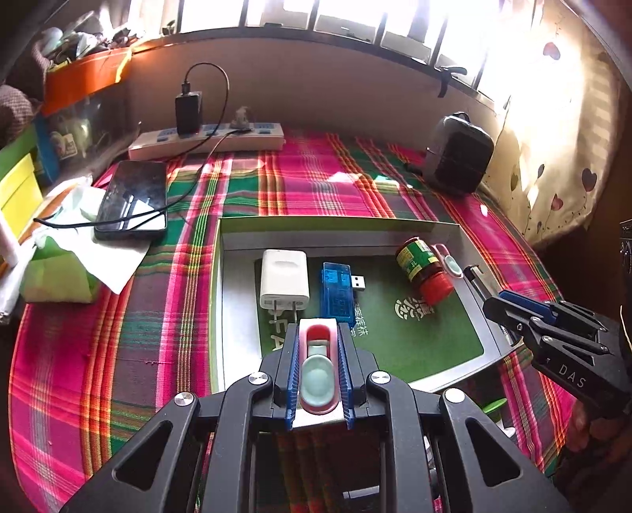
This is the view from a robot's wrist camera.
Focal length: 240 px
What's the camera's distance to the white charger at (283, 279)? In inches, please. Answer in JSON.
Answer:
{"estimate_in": 6.4}
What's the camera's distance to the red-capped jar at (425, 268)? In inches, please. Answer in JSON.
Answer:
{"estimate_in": 7.3}
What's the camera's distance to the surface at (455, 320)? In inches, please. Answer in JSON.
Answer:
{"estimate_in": 7.5}
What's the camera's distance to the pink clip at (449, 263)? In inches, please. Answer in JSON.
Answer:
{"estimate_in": 8.0}
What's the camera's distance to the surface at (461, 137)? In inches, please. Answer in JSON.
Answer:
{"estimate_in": 11.5}
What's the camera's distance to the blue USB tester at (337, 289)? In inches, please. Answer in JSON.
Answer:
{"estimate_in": 6.7}
